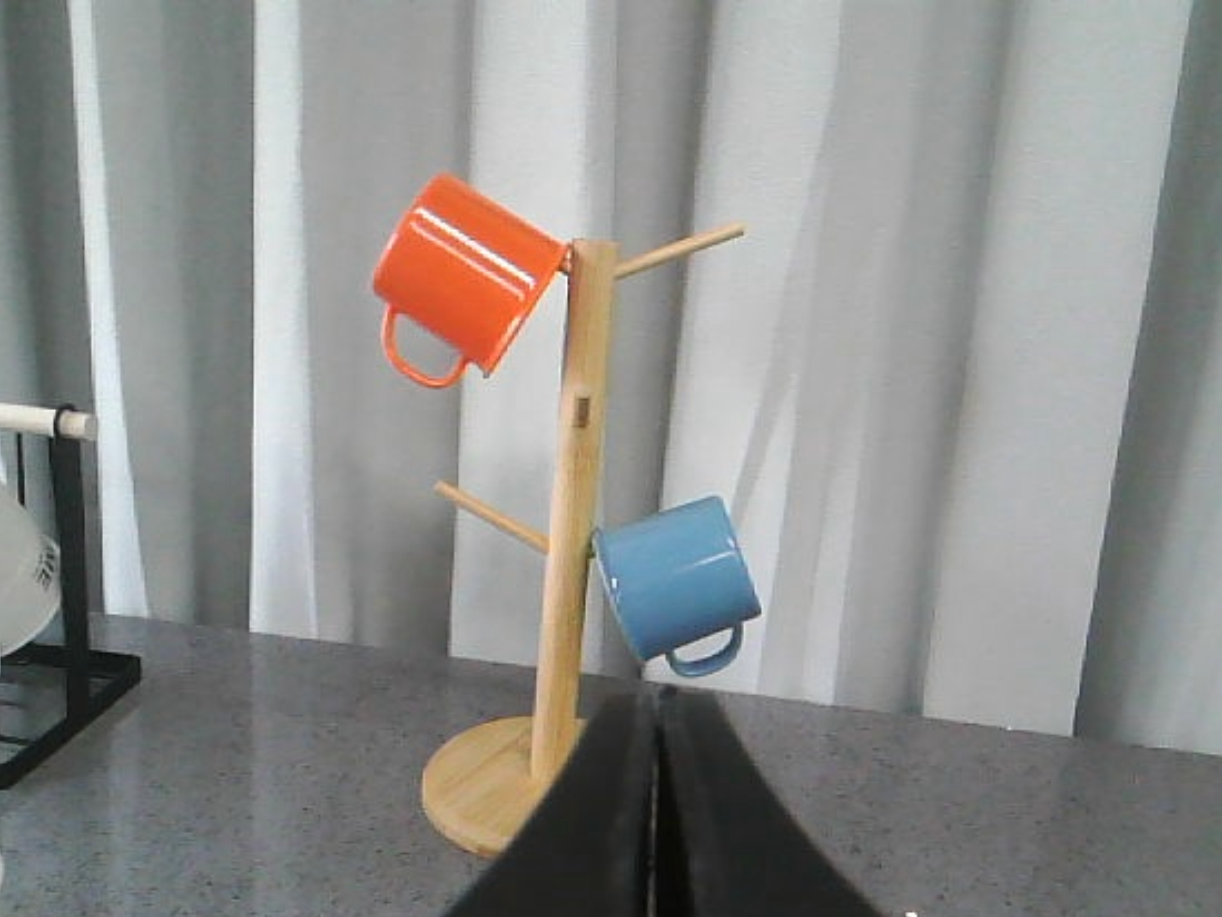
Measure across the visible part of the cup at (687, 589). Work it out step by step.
Actual size ≈ 6.7 cm
Edges: (616, 615), (746, 569)
Apparent size = √((746 − 616)² + (615 − 569)²) = 138 px
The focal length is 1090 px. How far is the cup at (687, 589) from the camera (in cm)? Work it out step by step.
Distance from the camera = focal length × actual size / apparent size = 1090 × 6.7 / 138 = 52.9 cm
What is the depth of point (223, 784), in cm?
56.5
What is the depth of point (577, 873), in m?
0.078
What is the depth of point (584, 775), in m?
0.093
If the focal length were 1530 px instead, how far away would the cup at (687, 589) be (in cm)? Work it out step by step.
Distance from the camera = focal length × actual size / apparent size = 1530 × 6.7 / 138 = 74.3 cm
